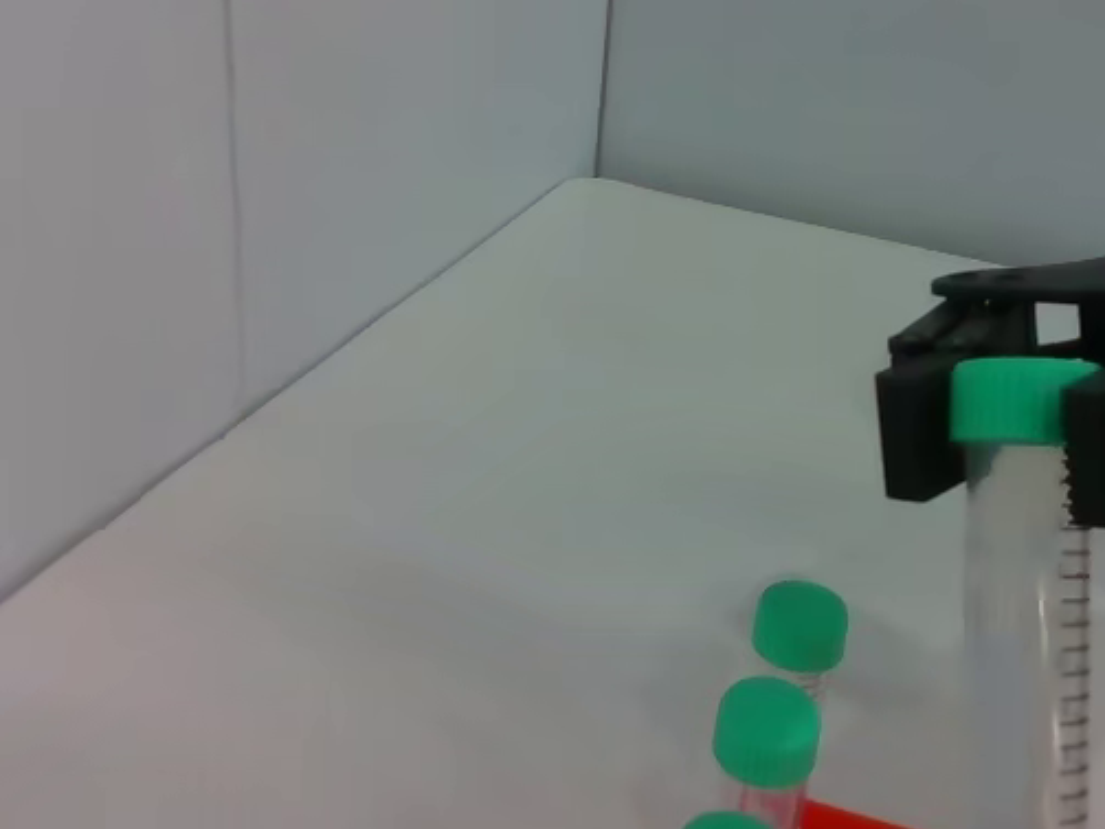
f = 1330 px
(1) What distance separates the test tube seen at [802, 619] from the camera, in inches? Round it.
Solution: Looks like 12 inches.
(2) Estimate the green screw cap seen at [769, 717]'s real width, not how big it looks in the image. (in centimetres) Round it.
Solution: It measures about 2 centimetres.
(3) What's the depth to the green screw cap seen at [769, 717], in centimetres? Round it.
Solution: It's 26 centimetres away.
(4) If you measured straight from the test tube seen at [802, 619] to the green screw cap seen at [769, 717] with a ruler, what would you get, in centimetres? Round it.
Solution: Just about 4 centimetres.
